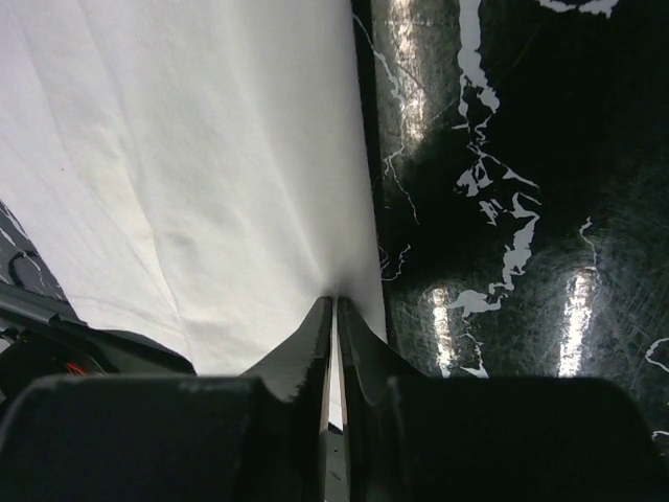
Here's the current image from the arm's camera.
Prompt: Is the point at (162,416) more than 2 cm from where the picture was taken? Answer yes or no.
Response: yes

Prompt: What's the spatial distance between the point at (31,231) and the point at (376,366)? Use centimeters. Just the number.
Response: 24.5

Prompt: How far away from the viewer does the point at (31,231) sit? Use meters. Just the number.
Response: 0.238

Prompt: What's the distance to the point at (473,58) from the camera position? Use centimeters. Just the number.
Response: 8.1

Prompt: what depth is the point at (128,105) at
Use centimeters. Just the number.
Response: 13.1

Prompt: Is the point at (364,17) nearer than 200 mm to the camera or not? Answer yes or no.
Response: yes

